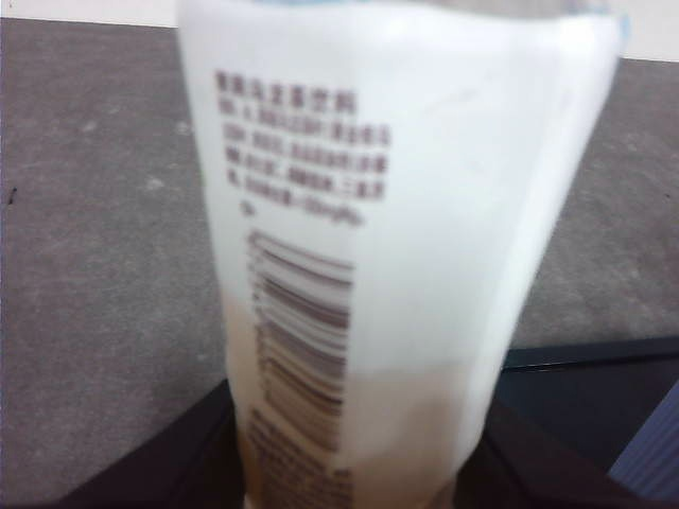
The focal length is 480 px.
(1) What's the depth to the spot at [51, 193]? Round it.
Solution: Somewhere near 30 cm.
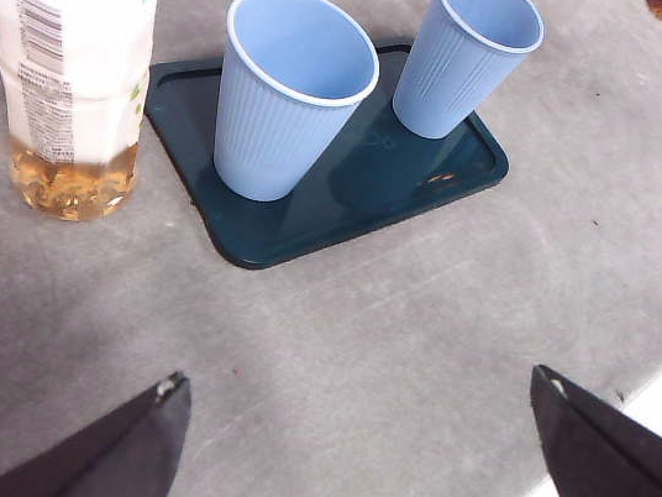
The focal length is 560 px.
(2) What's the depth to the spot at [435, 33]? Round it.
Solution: Somewhere near 39 cm.
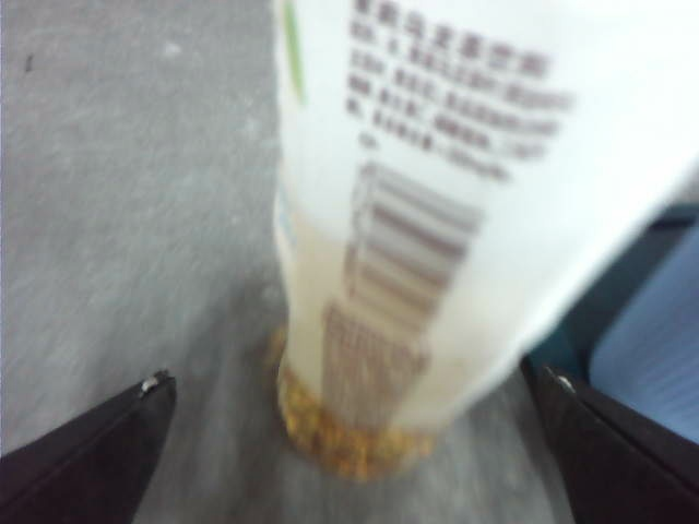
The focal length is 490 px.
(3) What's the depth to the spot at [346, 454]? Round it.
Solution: Somewhere near 16 cm.
